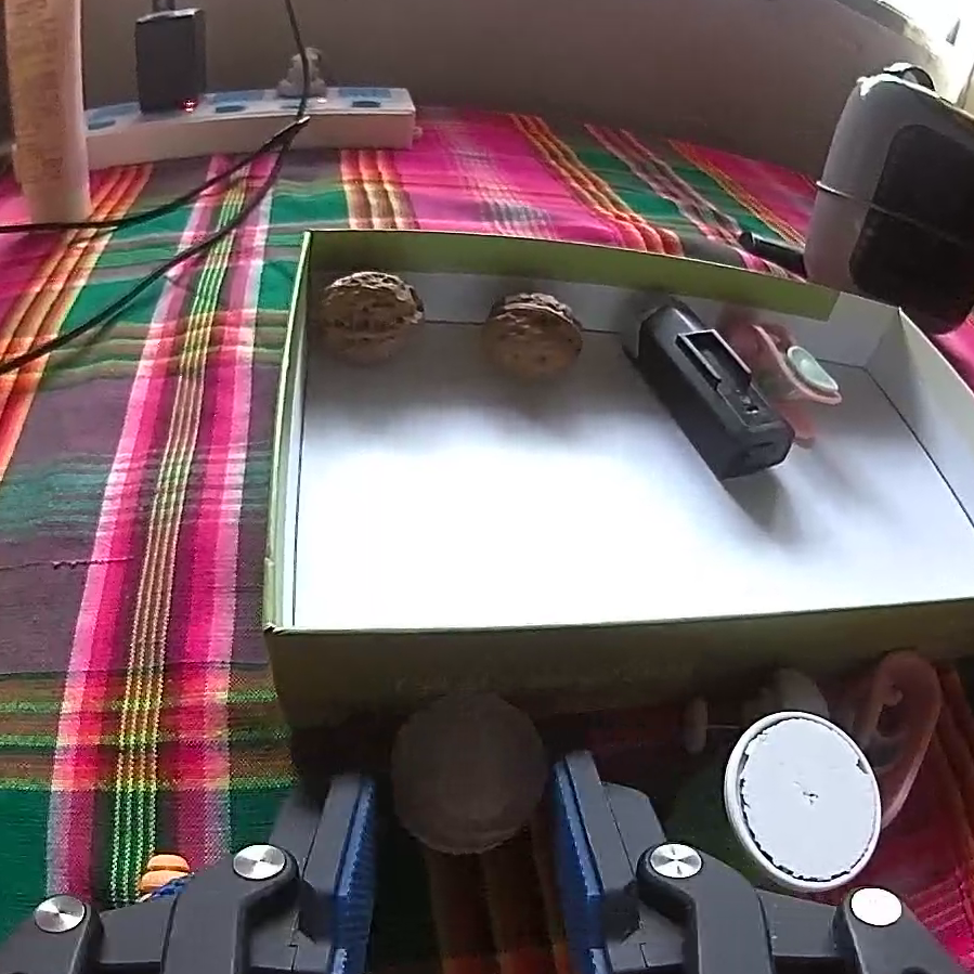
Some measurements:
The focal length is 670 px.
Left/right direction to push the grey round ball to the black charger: right.
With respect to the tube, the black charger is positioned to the right in the frame.
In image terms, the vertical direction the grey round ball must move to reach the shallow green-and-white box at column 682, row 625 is up.
